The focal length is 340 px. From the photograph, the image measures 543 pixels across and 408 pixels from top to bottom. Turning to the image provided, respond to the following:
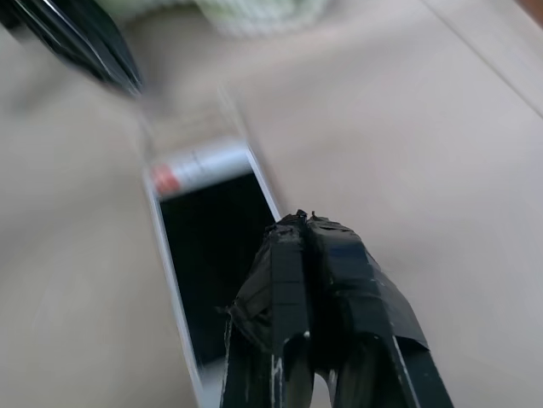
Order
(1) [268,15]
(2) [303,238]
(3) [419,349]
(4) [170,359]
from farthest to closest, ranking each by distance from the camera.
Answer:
(1) [268,15] → (4) [170,359] → (2) [303,238] → (3) [419,349]

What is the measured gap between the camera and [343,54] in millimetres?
221

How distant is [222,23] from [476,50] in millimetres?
169

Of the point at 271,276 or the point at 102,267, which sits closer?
the point at 271,276

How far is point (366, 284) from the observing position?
6.3 centimetres

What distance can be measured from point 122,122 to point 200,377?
0.483 feet

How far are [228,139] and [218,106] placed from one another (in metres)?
0.026

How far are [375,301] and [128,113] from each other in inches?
7.51

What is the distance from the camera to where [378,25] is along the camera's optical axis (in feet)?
0.764

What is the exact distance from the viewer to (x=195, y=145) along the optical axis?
19.2 cm

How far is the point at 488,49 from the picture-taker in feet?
0.739

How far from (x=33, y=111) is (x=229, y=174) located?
0.423 ft

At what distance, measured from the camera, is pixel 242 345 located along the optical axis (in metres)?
0.059

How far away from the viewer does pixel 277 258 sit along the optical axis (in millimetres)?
68

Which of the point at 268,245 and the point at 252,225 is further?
the point at 252,225

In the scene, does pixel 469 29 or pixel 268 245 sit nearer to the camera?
pixel 268 245

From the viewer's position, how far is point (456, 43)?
227 millimetres

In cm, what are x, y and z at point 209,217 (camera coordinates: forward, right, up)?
(17.2, -3.2, -0.7)

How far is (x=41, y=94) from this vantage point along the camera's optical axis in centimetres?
20.5

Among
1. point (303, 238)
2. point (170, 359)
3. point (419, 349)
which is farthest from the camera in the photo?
point (170, 359)

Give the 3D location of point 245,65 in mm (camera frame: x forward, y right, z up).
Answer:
(217, -17, 90)

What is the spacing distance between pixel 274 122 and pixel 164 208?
80 millimetres

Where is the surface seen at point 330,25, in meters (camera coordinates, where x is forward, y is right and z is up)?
(0.232, 0.041, 0.124)
